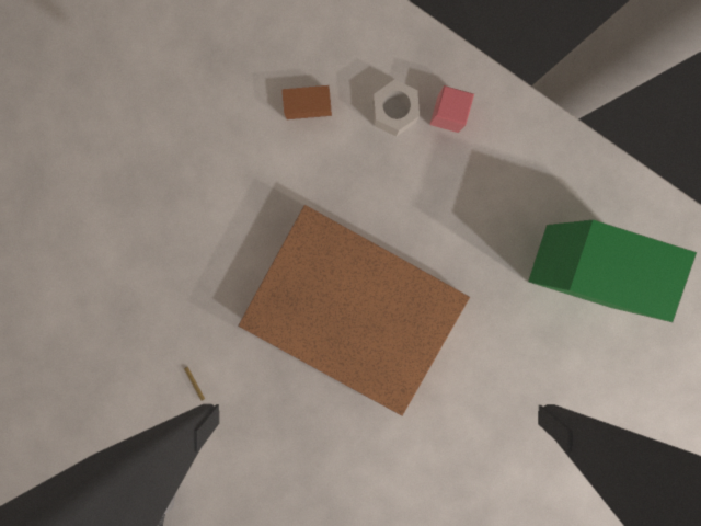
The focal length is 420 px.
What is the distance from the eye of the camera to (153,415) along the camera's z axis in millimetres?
398

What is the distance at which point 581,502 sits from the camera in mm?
402

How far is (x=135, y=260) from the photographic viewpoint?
1.285 feet

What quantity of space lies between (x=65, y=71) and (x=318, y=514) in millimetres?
477

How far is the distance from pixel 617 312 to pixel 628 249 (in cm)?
10.5

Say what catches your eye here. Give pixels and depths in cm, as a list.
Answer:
- box (353, 310): 36.7 cm
- block (612, 267): 31.8 cm
- nut (401, 95): 37.5 cm

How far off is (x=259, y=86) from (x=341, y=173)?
110 millimetres

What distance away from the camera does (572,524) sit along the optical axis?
40.3 centimetres

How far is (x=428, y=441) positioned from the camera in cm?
39.9

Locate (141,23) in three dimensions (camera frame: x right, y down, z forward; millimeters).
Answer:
(-191, -219, 383)

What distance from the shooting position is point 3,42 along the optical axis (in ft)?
1.257

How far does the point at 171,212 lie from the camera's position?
390mm

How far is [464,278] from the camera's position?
39.3 centimetres

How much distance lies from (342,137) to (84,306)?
28.8cm

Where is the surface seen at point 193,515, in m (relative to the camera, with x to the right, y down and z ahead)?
(-0.151, 0.242, 0.402)
